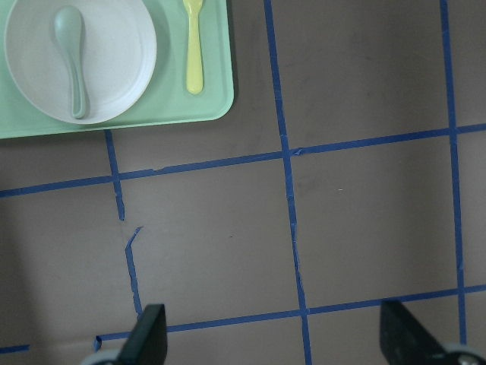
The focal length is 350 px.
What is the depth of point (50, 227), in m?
0.512
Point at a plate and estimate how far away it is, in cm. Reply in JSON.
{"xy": [118, 53], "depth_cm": 47.8}
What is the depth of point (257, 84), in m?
0.487
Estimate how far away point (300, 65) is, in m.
0.484
